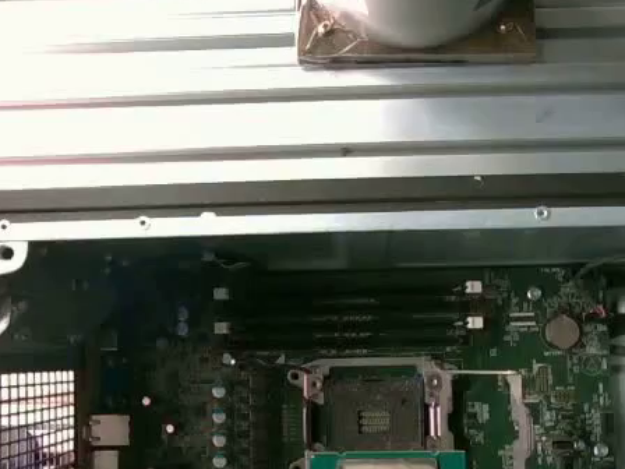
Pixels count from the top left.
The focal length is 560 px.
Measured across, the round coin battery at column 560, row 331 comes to 0.8 inches.
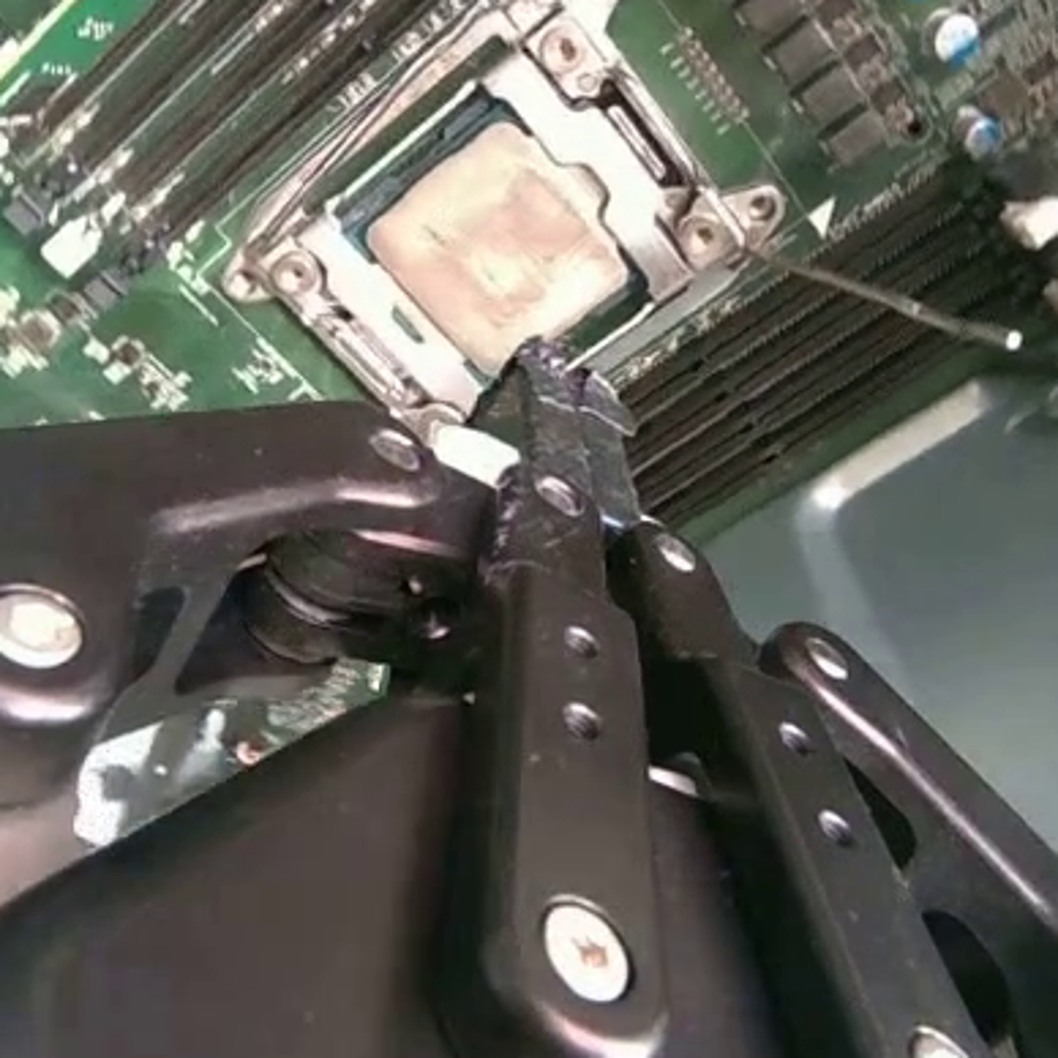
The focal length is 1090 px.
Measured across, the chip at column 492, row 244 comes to 1.7 inches.
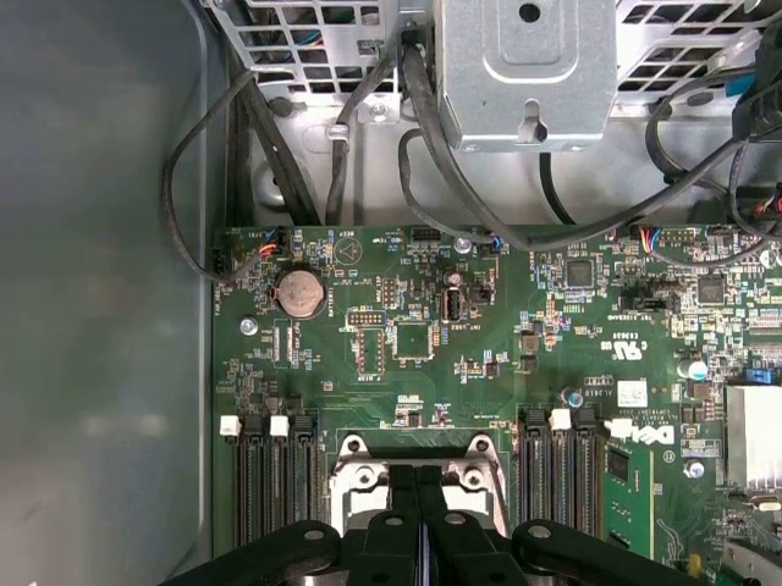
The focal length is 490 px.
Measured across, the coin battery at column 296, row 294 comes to 0.9 inches.
